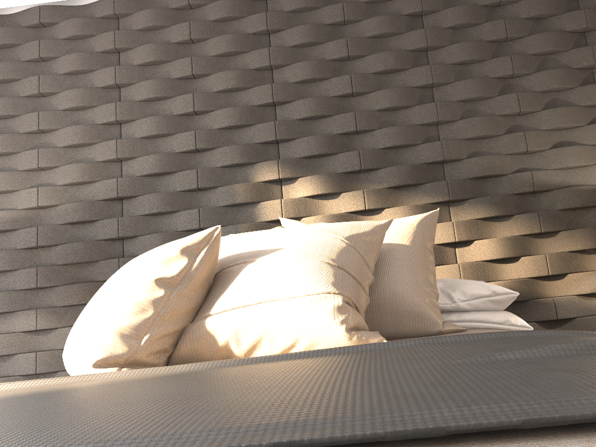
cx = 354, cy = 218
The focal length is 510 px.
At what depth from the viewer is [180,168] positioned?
2535 millimetres

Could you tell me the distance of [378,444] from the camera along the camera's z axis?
0.46 m

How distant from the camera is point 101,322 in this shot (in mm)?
1270

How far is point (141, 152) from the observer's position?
2.56m

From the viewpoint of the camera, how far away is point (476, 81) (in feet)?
8.26

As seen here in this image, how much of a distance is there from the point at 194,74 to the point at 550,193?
1.86m

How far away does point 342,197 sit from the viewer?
2470 millimetres

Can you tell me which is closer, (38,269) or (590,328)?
(590,328)

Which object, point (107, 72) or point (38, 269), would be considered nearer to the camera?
point (38, 269)

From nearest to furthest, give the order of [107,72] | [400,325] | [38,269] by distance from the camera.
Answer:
[400,325]
[38,269]
[107,72]

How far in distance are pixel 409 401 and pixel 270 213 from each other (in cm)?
201

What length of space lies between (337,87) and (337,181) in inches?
19.2

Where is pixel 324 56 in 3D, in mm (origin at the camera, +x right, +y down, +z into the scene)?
(-151, -825, 2613)

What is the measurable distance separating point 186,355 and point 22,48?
2.26 metres

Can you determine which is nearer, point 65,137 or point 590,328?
point 590,328

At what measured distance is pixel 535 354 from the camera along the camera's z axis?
2.33 ft

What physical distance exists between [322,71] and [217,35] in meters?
0.59

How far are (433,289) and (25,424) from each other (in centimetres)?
129

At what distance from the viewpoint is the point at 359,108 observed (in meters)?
2.57

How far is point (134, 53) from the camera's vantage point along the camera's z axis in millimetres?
2663

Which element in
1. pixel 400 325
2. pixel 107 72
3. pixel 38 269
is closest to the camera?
pixel 400 325

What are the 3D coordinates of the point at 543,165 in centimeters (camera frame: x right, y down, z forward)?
(91, -25, 246)

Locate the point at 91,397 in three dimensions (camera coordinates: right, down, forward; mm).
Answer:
(-387, 264, 753)
